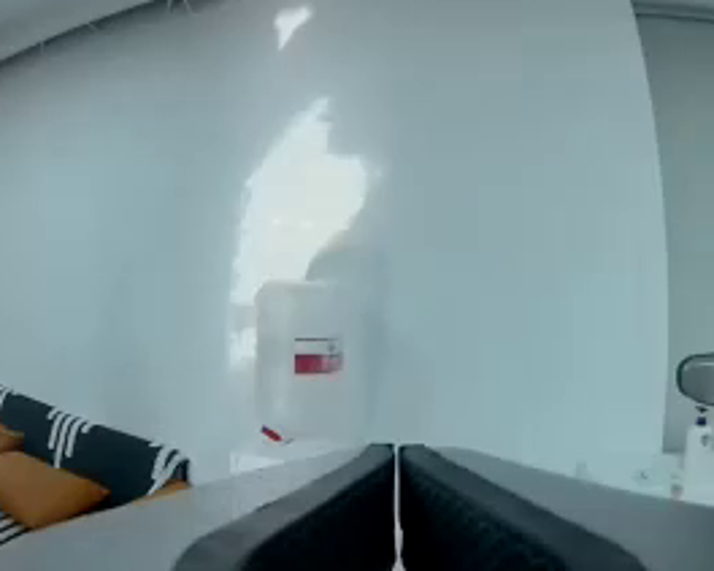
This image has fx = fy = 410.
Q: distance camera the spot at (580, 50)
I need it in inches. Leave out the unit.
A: 48.3
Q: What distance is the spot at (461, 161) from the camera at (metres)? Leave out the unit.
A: 1.330
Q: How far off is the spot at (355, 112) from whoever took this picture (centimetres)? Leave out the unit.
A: 145.9
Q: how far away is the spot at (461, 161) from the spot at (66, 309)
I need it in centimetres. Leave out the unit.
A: 194.2
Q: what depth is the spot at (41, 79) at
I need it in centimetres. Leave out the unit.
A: 214.1
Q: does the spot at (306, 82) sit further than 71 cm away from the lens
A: yep
